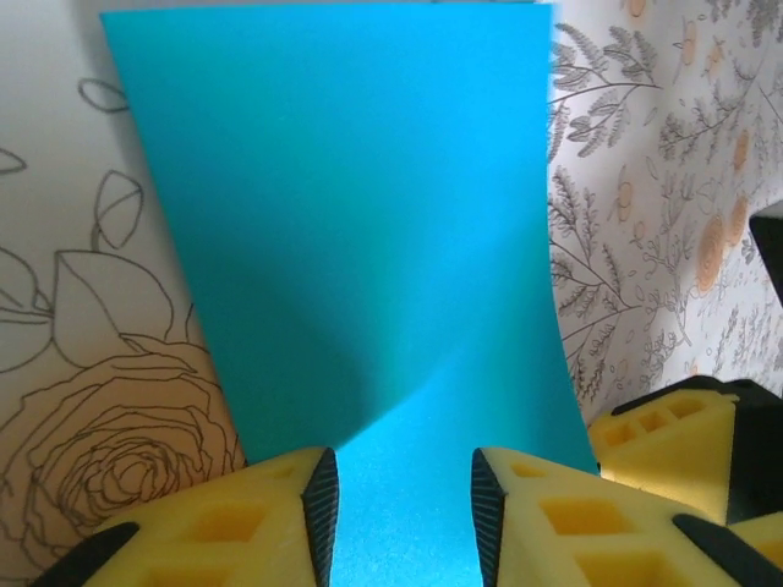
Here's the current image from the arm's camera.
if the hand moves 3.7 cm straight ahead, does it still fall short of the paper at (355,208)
No

